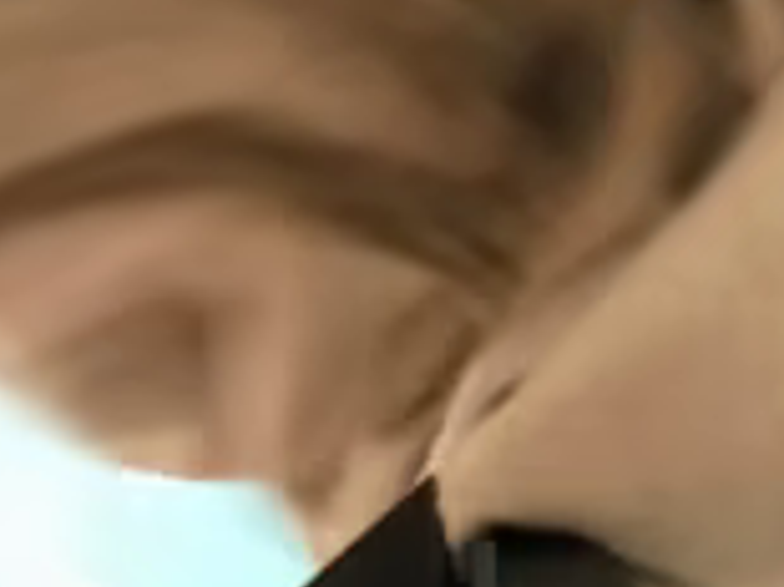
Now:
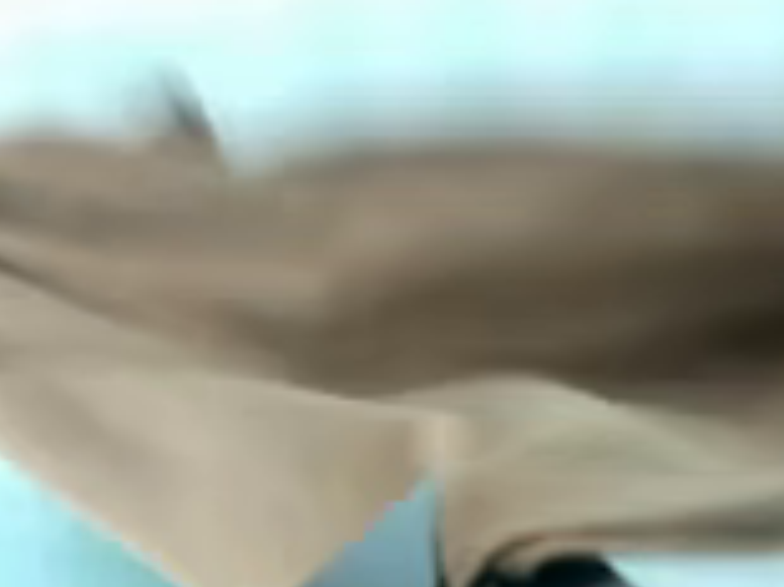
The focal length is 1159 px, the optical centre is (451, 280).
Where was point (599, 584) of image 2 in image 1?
on the gripper
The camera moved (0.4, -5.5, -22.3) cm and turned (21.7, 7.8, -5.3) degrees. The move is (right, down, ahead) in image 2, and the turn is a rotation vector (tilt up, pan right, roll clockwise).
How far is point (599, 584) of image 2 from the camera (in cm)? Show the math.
Match in image 1: it moves with the camera, so can't triangulate
Depth by eye: about 14.7 cm
